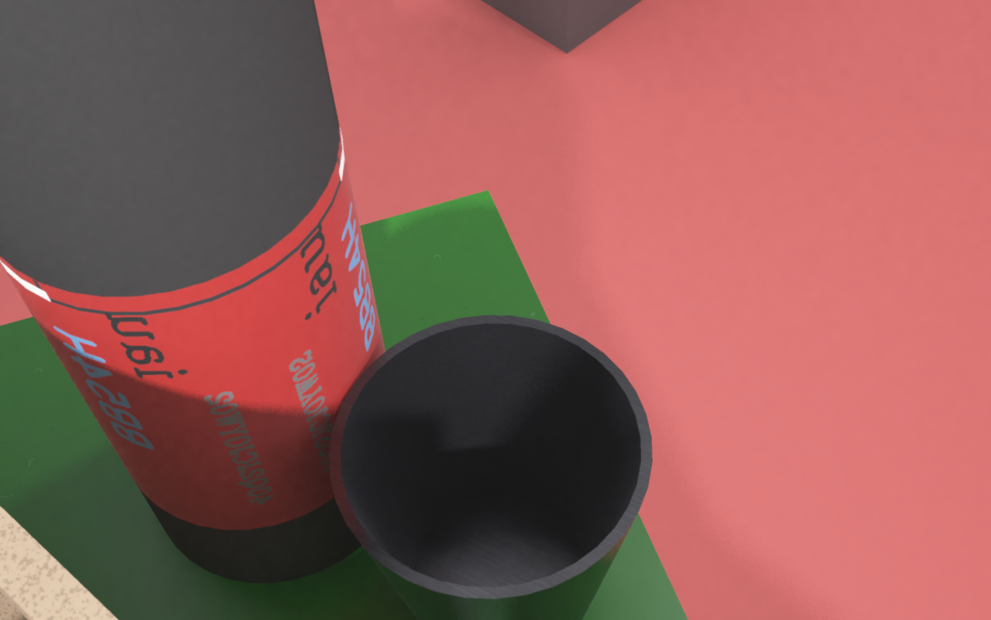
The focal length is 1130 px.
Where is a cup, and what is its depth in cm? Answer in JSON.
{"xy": [492, 468], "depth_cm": 37.3}
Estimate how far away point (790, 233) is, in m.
1.528
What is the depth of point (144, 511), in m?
0.389
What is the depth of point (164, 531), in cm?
38.4
